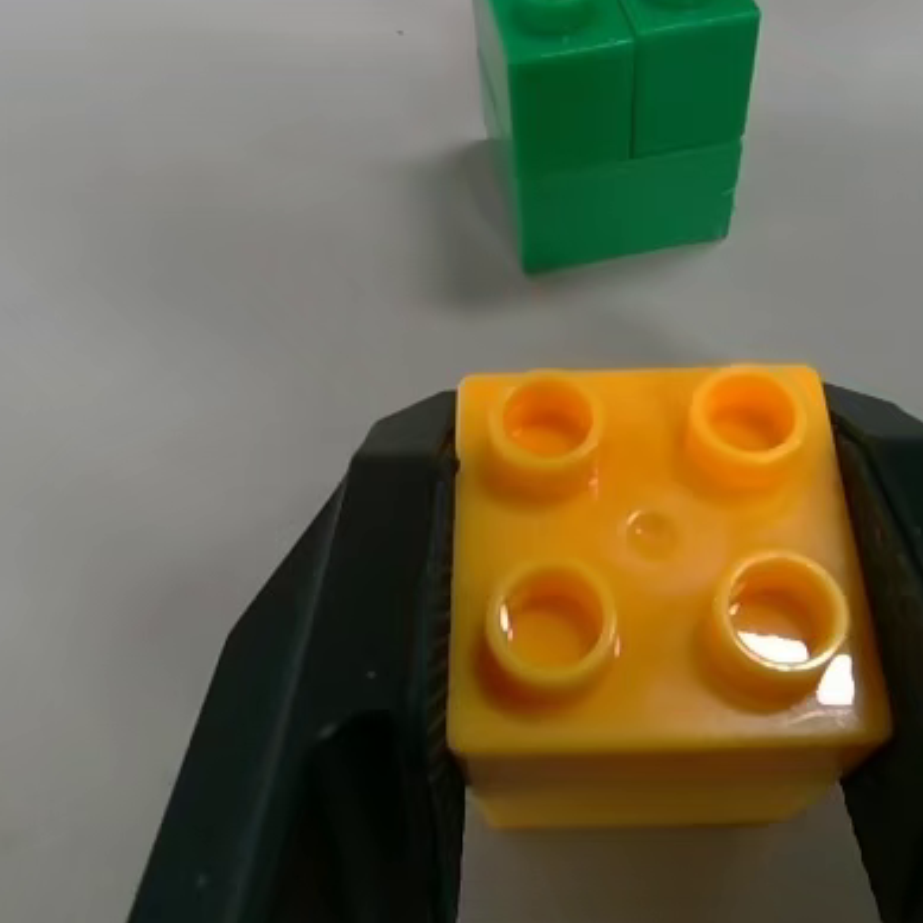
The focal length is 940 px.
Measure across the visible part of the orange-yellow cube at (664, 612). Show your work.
Physical size ≈ 3.9 cm
Edges: (658, 370), (670, 826)
Size in pixels = √((670 - 658)² + (826 - 370)²) = 456 px
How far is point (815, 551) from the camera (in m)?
0.073
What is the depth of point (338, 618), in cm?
6.2
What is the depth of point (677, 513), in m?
0.076
